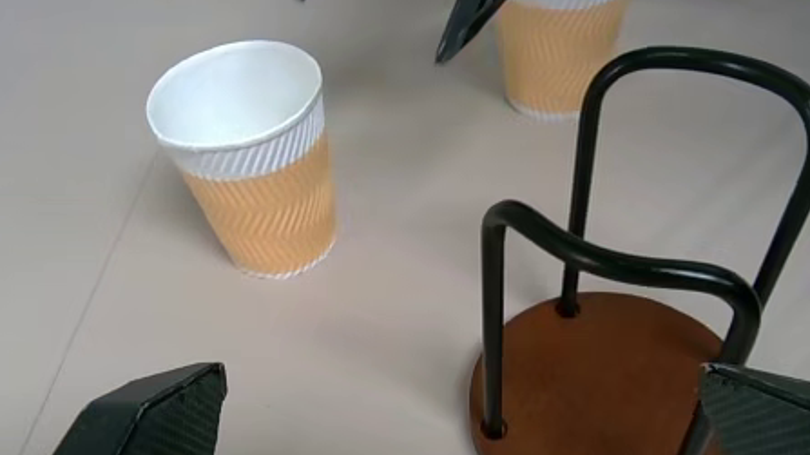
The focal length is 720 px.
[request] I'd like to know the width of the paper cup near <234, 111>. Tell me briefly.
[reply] The paper cup near <234, 111>: about 2.4 inches.
